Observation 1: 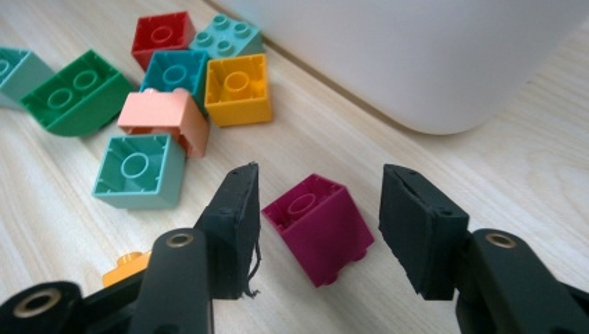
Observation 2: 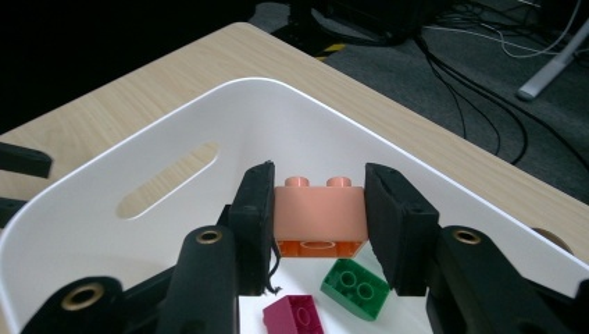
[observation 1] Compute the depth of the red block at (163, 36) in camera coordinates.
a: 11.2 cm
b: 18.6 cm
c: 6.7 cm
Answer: b
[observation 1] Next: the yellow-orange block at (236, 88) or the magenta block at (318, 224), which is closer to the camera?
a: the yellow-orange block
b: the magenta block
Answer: b
